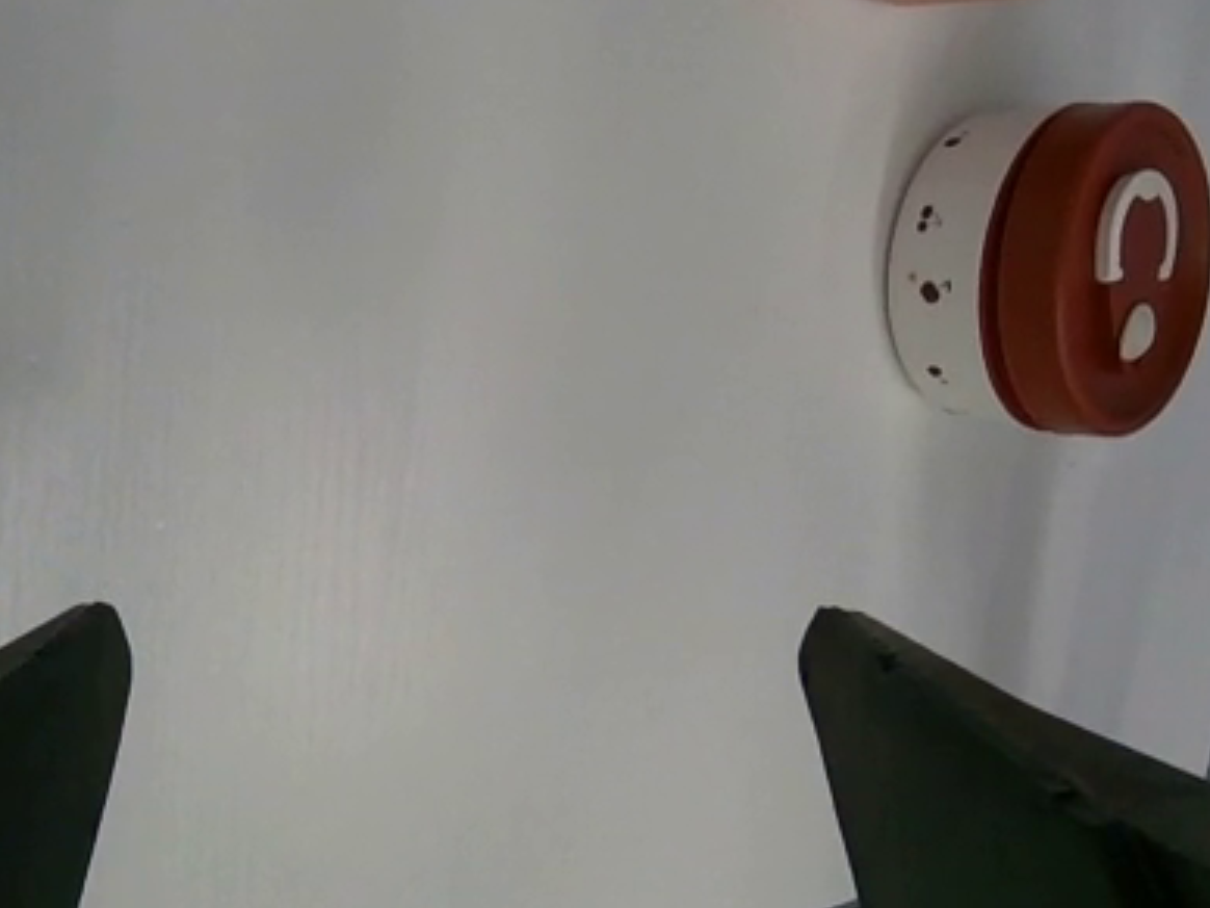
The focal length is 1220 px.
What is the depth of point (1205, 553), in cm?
65.4
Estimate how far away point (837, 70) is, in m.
0.396
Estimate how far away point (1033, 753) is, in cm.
9.6
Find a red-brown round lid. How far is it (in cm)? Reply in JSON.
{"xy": [1102, 248], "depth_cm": 40.0}
